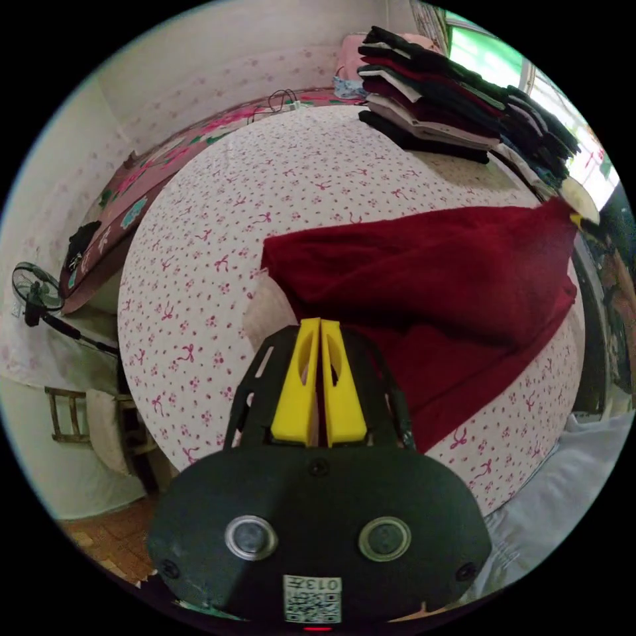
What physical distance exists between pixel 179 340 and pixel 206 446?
156 millimetres

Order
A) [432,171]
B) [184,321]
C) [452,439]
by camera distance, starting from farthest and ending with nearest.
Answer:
1. [432,171]
2. [184,321]
3. [452,439]

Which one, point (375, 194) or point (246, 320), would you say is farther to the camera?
point (375, 194)

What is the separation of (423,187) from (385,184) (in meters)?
0.084

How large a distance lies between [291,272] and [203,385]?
188mm

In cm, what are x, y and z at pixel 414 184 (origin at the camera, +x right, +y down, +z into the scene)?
(18.9, -27.7, 28.6)

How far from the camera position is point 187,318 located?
23.9cm

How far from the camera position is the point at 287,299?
202 millimetres

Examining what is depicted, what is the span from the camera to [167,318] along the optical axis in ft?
0.794

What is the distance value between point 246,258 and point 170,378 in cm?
21.4

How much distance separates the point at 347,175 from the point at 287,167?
13.5cm

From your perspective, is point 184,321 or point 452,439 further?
point 184,321

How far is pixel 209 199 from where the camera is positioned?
0.317 meters

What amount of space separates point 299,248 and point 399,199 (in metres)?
0.218

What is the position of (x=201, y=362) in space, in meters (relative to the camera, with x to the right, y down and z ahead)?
(-0.162, 0.054, 0.220)

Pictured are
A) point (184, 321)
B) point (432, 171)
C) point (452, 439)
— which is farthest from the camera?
point (432, 171)

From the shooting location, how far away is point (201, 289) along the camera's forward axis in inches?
9.85

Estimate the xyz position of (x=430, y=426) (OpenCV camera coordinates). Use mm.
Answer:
(123, 115, 166)

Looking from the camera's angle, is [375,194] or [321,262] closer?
[321,262]

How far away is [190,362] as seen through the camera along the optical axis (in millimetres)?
220

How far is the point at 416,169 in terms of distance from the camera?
0.993 feet

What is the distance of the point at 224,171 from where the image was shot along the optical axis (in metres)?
0.348

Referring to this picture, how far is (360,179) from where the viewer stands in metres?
0.295
